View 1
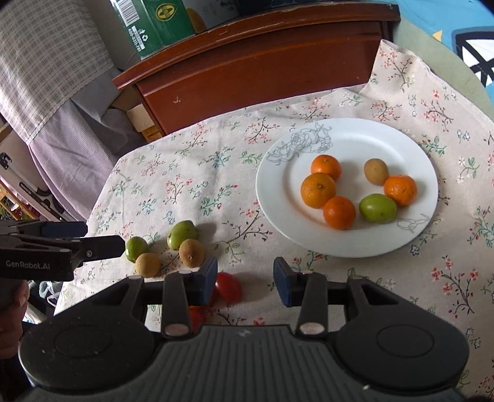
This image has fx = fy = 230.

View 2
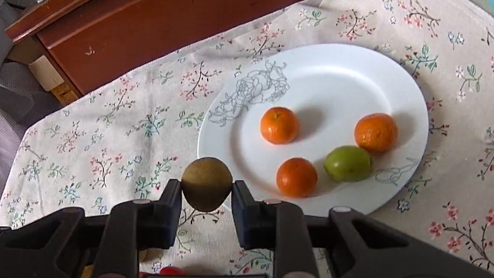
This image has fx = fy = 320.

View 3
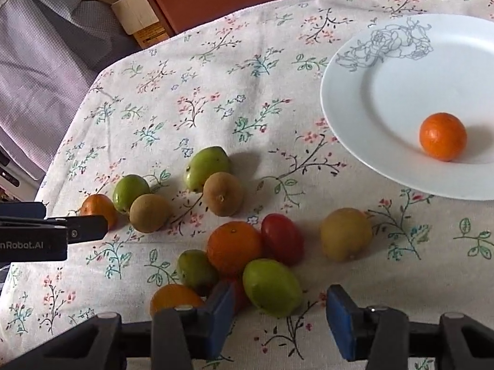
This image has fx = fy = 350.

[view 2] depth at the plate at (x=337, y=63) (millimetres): 303
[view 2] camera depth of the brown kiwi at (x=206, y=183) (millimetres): 142
